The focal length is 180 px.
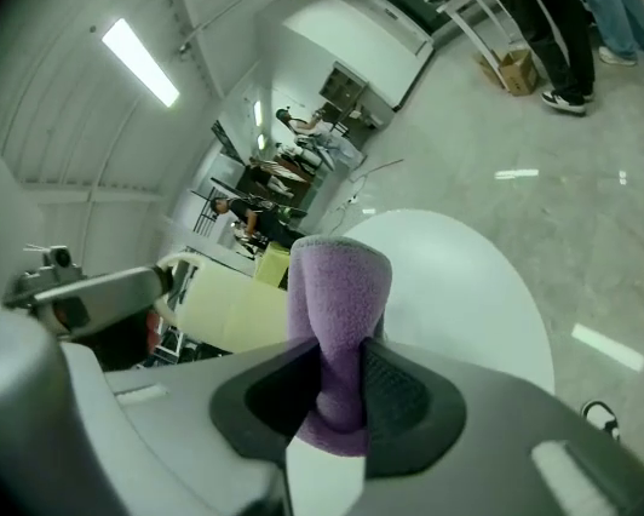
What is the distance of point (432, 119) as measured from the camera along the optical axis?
1.451 metres

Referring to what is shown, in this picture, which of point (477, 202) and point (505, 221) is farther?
point (477, 202)

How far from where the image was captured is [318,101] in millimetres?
3297

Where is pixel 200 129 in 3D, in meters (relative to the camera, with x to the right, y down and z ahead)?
(-2.345, -2.367, 2.714)

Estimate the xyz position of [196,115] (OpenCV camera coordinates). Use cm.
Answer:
(-236.7, -254.6, 252.3)

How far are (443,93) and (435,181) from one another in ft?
4.881

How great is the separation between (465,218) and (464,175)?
353 millimetres

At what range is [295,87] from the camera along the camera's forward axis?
3163 mm

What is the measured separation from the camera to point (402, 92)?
2342 mm

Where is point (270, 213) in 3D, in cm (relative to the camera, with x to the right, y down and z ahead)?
(-73.4, -62.0, 254.2)

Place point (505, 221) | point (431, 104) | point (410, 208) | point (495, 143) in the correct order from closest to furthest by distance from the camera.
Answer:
point (505, 221) → point (495, 143) → point (410, 208) → point (431, 104)

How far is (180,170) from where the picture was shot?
2.897 m

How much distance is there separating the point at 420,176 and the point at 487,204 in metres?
0.737

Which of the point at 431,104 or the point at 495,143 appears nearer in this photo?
the point at 495,143

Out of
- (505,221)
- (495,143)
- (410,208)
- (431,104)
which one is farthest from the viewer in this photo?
(431,104)

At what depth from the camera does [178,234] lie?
3106 mm

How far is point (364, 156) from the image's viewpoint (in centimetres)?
289.5

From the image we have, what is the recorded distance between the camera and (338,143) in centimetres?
284.7

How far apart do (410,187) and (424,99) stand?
1.712m

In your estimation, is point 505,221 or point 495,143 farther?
point 495,143

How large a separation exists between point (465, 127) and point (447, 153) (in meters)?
0.279

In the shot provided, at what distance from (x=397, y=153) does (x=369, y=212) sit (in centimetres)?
83.3

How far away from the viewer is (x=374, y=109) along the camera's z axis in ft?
8.090
